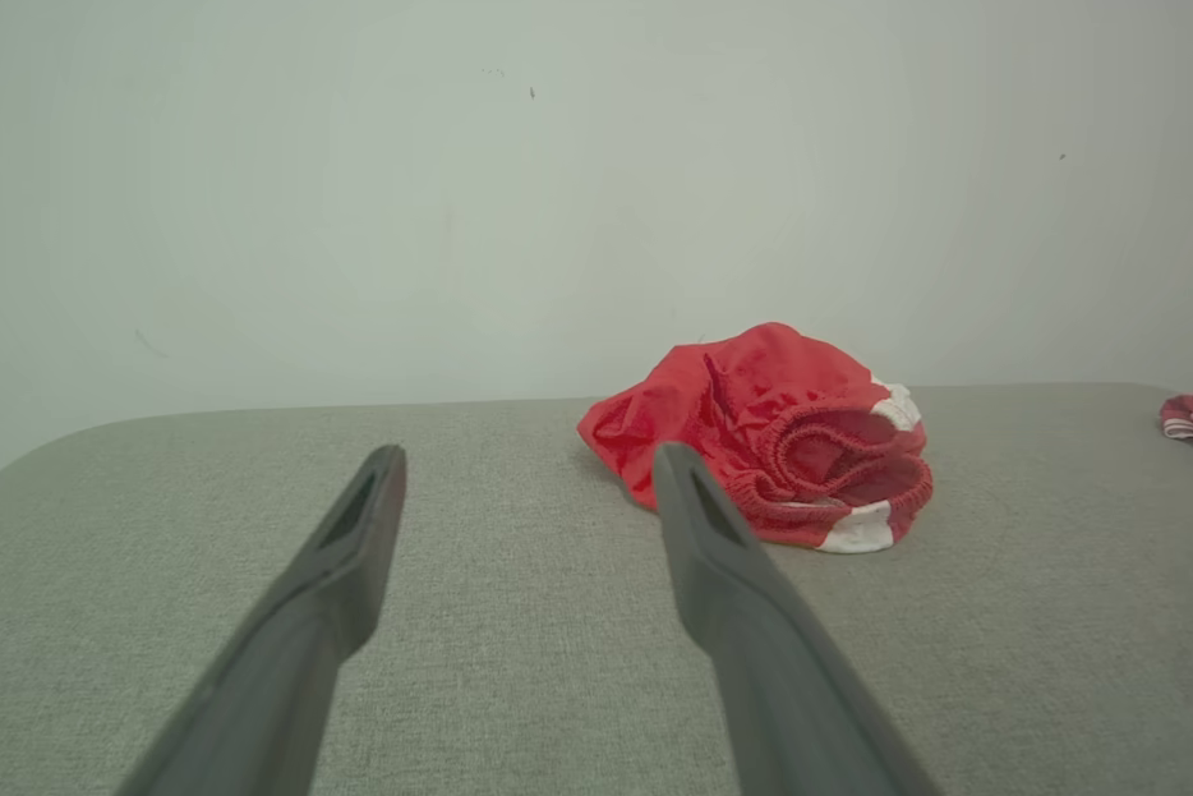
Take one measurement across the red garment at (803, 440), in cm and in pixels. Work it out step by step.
True size ≈ 16.7 cm
Endpoints: (625, 392), (930, 474)
Apparent size = √((930 - 625)² + (474 - 392)²) = 316 px
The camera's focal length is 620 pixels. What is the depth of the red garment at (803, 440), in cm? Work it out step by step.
Distance from the camera = focal length · true size / apparent size = 620 · 16.7 / 316 = 32.8 cm
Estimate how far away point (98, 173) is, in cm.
58.0
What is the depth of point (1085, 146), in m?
0.63
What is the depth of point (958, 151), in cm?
62.6
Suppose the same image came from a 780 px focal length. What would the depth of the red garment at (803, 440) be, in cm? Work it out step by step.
Distance from the camera = focal length · true size / apparent size = 780 · 16.7 / 316 = 41.2 cm
